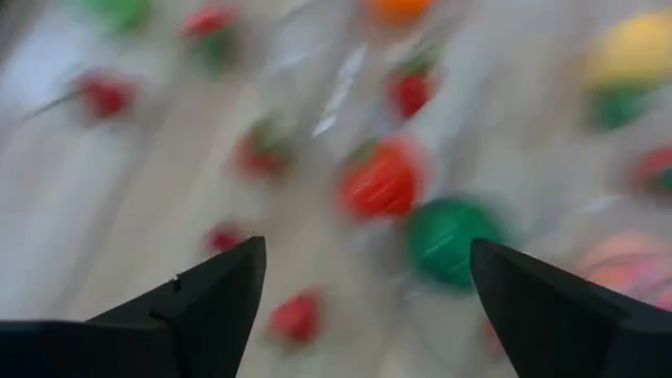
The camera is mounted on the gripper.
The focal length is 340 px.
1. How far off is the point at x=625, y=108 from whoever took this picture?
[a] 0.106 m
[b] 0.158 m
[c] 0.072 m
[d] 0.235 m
[d] 0.235 m
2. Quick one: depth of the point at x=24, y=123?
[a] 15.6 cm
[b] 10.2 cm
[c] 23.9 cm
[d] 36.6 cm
[c] 23.9 cm
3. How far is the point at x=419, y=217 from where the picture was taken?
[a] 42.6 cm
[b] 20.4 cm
[b] 20.4 cm
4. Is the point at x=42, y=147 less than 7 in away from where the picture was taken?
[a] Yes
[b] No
[b] No
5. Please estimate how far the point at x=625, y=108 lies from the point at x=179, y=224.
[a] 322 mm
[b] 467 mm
[a] 322 mm
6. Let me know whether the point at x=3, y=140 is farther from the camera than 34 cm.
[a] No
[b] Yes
[a] No
